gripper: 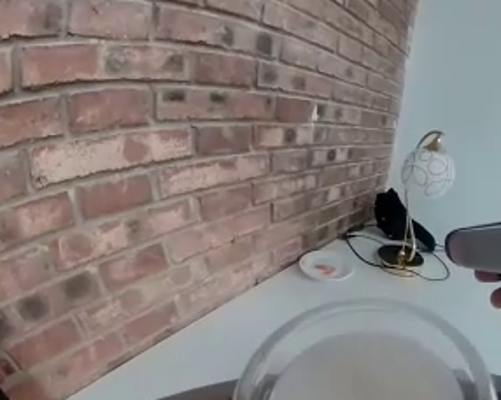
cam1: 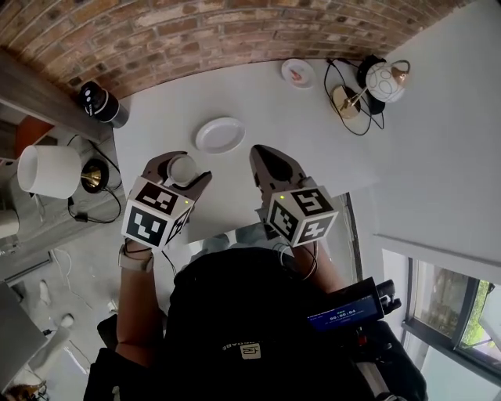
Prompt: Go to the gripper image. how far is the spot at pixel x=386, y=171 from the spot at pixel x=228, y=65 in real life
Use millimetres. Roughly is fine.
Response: Approx. 793 millimeters

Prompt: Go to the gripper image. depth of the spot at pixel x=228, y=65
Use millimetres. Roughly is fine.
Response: Approx. 460 millimeters

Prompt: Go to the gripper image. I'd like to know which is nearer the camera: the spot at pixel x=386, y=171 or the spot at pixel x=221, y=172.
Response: The spot at pixel x=221, y=172

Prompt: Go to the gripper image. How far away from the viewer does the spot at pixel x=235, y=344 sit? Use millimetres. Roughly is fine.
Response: Approx. 474 millimeters

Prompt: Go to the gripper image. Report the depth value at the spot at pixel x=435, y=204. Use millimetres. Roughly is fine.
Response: Approx. 865 millimeters

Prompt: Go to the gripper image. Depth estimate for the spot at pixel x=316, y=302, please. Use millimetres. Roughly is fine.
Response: Approx. 561 millimeters

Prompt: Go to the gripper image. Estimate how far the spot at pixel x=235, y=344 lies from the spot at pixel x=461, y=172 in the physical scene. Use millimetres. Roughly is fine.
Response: Approx. 940 millimeters

